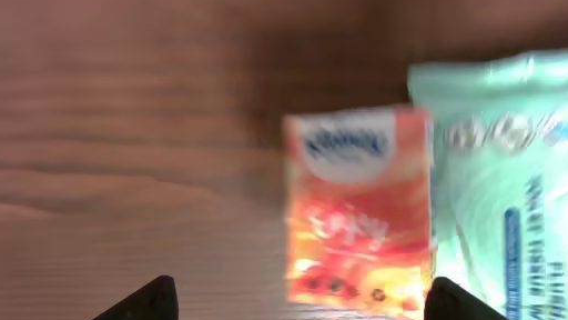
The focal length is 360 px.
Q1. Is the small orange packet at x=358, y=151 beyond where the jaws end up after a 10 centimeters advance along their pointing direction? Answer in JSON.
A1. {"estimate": false}

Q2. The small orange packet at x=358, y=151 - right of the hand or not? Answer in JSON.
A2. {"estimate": true}

